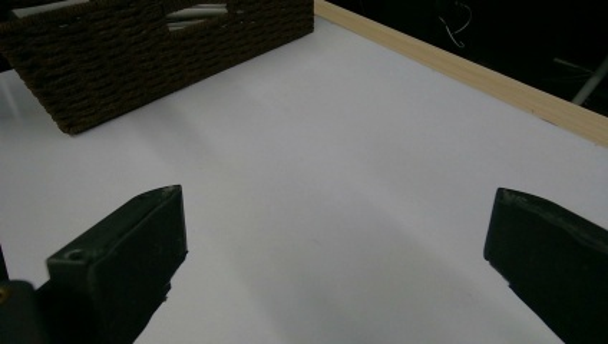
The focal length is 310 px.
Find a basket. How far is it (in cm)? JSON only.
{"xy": [144, 49], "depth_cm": 35.2}
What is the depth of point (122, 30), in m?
0.327
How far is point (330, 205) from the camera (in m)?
0.284
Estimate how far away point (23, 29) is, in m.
0.277
